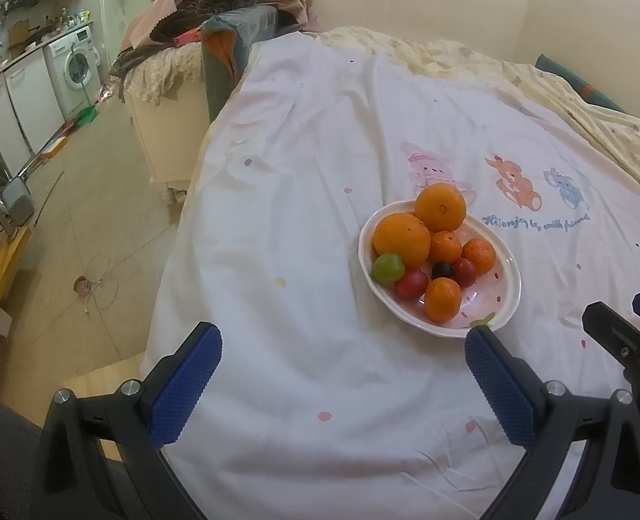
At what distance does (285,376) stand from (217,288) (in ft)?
0.331

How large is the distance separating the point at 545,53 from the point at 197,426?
2.169 metres

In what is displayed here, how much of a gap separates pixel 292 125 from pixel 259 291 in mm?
312

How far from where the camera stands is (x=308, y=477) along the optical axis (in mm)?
171

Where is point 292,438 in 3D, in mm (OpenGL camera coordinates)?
(-23, -136, -189)

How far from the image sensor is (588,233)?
0.340 metres

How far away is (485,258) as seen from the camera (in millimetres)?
296

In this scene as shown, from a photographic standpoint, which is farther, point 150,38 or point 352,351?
point 150,38

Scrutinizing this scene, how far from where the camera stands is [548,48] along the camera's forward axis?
3.169 ft

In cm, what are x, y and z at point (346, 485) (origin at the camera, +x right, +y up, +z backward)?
(1.5, -17.0, -16.8)

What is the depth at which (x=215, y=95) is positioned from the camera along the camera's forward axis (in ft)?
1.543

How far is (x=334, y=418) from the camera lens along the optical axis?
205mm

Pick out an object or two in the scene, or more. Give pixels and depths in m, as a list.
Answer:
- green fruit [387, 268]: 0.270 m
- floor [97, 224]: 0.958 m

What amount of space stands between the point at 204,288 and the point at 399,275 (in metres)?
0.187

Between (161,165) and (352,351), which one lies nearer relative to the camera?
(352,351)

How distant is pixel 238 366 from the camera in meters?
0.220

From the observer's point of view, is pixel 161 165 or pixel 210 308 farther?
pixel 161 165

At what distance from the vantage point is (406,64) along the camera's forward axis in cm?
78.1
